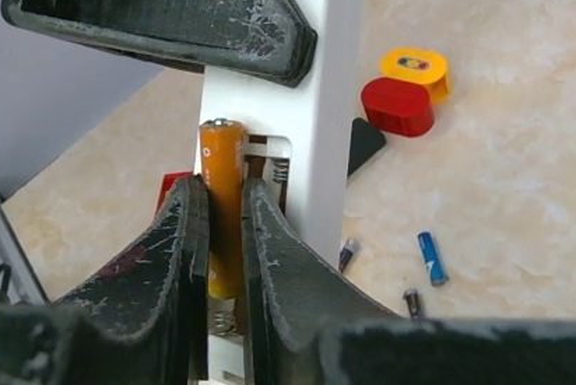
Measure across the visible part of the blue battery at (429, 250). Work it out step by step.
True size: about 4.2 cm
Endpoints: (424, 231), (440, 285)
Size in pixels = sqrt((440 - 424)^2 + (285 - 231)^2) = 56 px
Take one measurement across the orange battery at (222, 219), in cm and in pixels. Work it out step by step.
True size: about 4.1 cm
Endpoints: (222, 119), (222, 298)
Size in pixels = 298 - 119 = 179 px
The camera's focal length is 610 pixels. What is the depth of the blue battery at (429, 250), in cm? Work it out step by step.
Distance = focal length * true size / size in pixels = 610 * 4.2 / 56 = 45.8 cm
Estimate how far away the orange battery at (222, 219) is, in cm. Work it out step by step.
Distance = focal length * true size / size in pixels = 610 * 4.1 / 179 = 14.0 cm
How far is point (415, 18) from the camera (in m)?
0.64
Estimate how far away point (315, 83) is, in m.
0.14
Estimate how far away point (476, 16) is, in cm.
60.8
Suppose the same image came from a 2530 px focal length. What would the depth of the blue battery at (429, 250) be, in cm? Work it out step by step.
Distance = focal length * true size / size in pixels = 2530 * 4.2 / 56 = 189.8 cm
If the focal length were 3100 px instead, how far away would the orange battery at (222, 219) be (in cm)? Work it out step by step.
Distance = focal length * true size / size in pixels = 3100 * 4.1 / 179 = 71.0 cm
